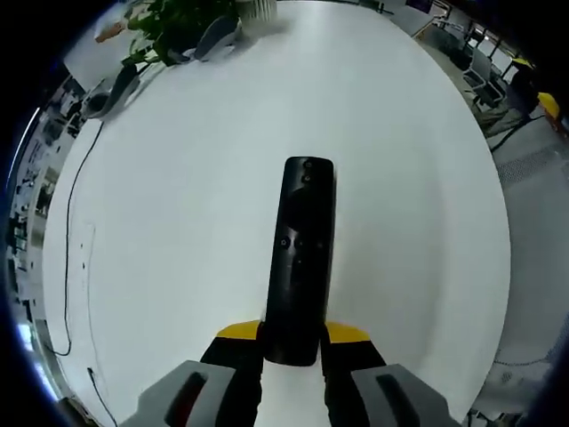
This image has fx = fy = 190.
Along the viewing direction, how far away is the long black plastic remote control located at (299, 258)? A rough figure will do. It's roughly 0.11 metres from the lens.
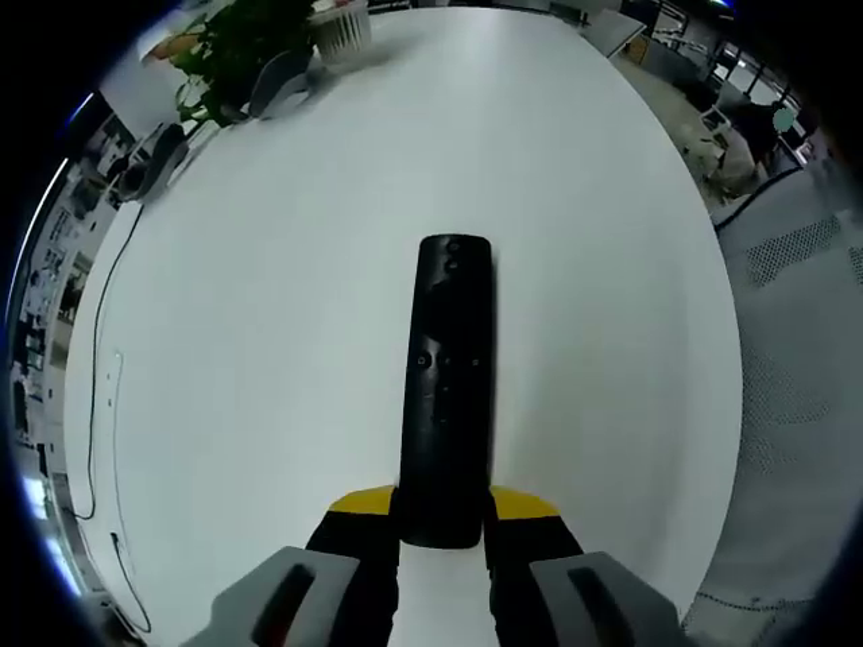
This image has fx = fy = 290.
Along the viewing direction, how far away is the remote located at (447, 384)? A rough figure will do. It's roughly 0.11 metres from the lens.
